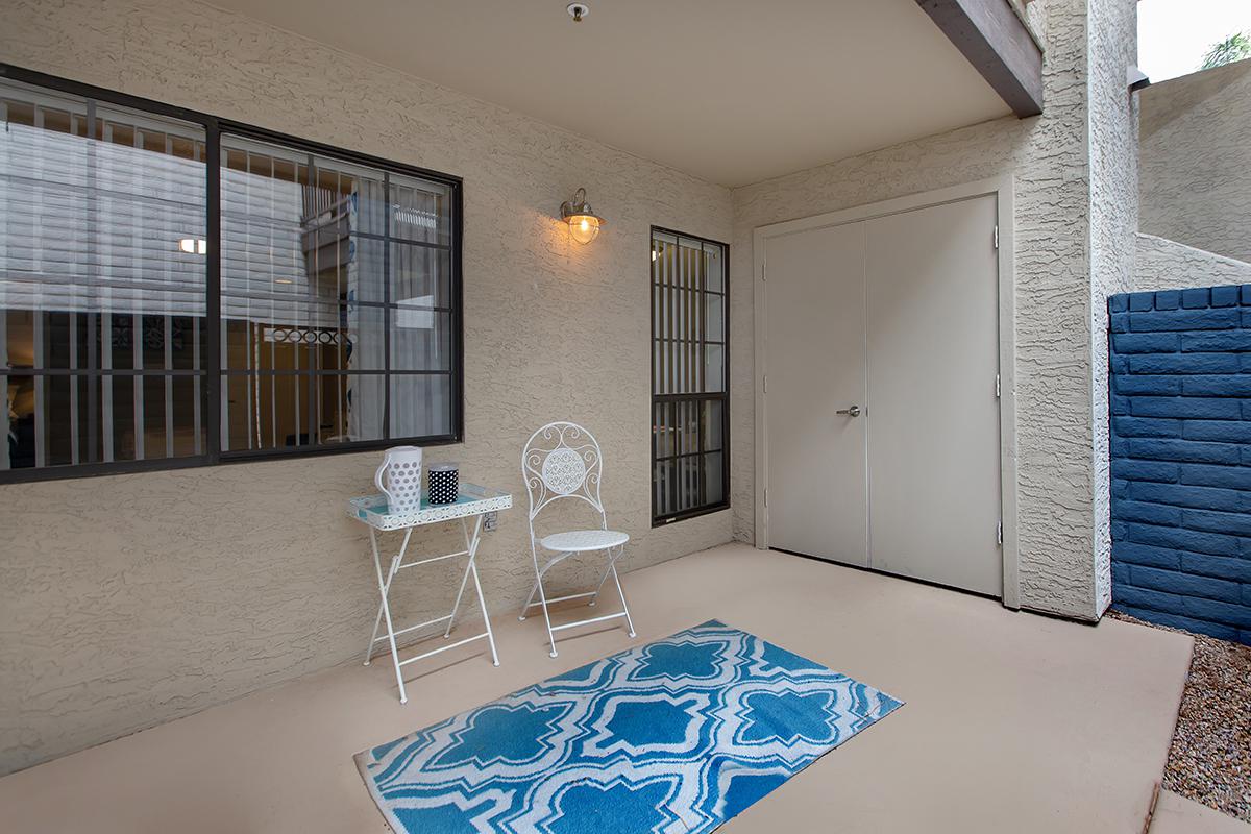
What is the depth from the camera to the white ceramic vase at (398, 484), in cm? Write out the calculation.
Edges: (398, 446), (398, 515)
Real span across the line of sight ≈ 28.2 cm
Apparent span = 515 - 446 = 69 px
Focal length ≈ 590 px
Distance from the camera = focal length × real span / apparent span = 590 × 28.2 / 69 = 241.1 cm
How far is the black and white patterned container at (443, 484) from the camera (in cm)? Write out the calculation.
Edges: (443, 464), (443, 504)
Real span across the line of sight ≈ 17.9 cm
Apparent span = 504 - 464 = 40 px
Distance from the camera = focal length × real span / apparent span = 590 × 17.9 / 40 = 264.0 cm
